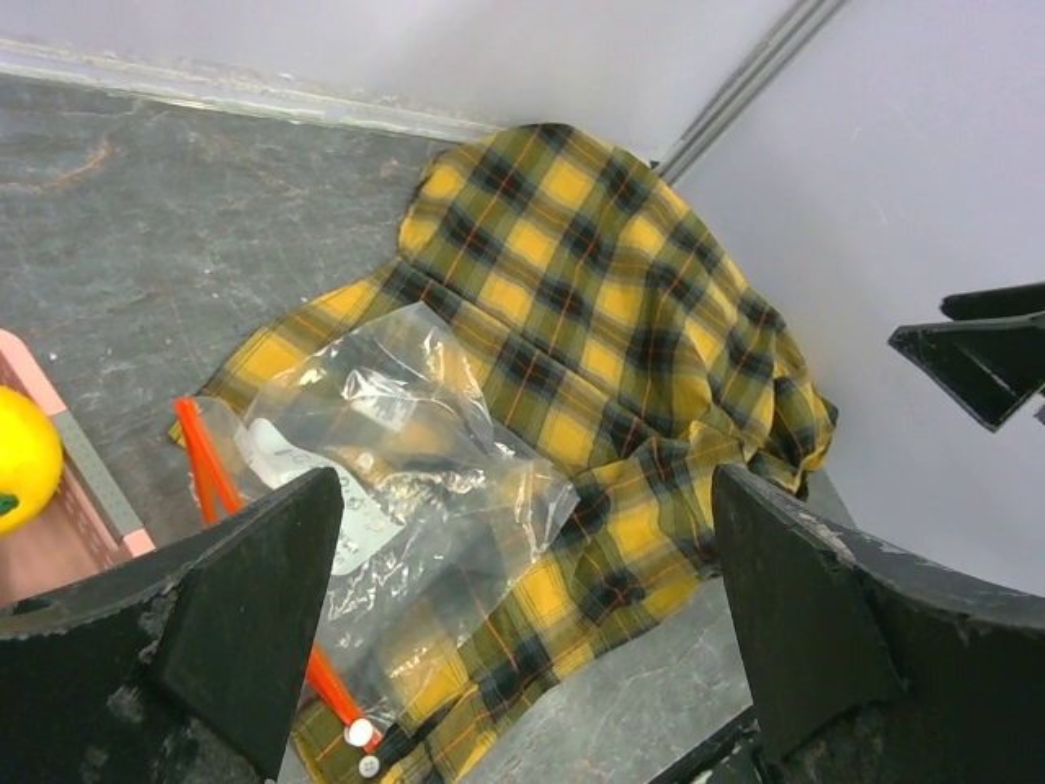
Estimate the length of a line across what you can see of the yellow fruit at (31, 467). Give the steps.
Real size ≈ 6.0 cm
Edge pixels: (31, 400), (31, 520)
Size in the image = 520 - 400 = 120 px
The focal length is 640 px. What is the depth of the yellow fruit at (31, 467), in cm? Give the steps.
Depth = focal length · real size / size in the image = 640 · 6.0 / 120 = 32.0 cm
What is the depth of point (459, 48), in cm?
69.9
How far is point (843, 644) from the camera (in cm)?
8.5
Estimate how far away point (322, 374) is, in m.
0.530
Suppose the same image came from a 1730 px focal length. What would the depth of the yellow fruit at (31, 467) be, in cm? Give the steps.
Depth = focal length · real size / size in the image = 1730 · 6.0 / 120 = 86.5 cm
